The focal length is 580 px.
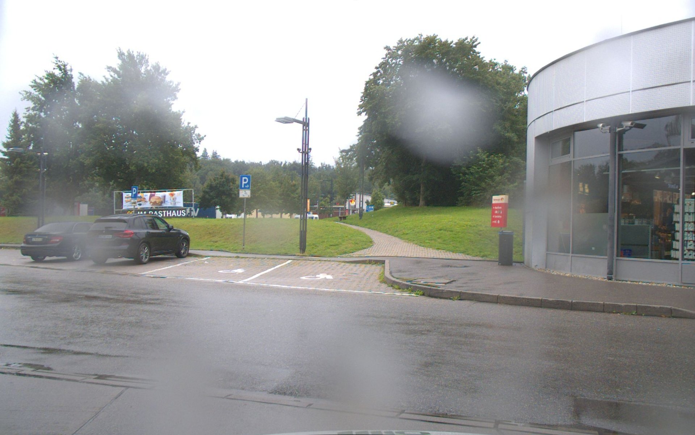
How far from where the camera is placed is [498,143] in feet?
142

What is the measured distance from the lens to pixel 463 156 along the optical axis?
4461 centimetres

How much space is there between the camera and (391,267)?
16.1m

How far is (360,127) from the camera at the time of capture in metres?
44.4

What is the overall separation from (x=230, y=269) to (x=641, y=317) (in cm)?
1202

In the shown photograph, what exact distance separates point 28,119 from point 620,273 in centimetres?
5310

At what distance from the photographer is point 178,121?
181ft

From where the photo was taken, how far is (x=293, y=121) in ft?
72.4

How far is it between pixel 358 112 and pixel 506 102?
37.5 ft

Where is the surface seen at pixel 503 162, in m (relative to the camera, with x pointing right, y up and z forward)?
(10.48, 3.39, 40.77)

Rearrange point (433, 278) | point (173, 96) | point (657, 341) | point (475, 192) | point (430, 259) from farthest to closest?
point (173, 96), point (475, 192), point (430, 259), point (433, 278), point (657, 341)

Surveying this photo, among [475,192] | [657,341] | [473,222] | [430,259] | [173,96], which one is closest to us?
[657,341]

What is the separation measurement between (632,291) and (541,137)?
6892 millimetres

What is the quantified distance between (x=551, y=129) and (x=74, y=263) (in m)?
16.7

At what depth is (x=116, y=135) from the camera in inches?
2030

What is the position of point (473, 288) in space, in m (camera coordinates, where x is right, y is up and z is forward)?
(2.40, -1.41, 11.62)

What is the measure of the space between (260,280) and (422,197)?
3193 cm

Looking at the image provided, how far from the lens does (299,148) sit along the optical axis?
23.2 metres

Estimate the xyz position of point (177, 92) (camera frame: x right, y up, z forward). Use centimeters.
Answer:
(-1658, 1093, 5531)

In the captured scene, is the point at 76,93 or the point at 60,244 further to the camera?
the point at 76,93

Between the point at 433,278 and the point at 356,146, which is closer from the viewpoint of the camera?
the point at 433,278

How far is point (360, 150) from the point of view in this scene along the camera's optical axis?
44.9 meters

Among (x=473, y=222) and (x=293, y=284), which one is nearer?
(x=293, y=284)
